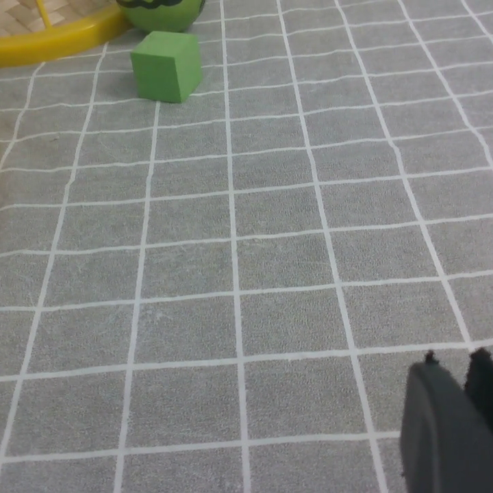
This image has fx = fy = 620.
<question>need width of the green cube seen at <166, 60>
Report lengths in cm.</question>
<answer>4.9 centimetres.</answer>
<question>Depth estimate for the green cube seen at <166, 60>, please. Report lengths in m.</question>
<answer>0.426 metres.</answer>
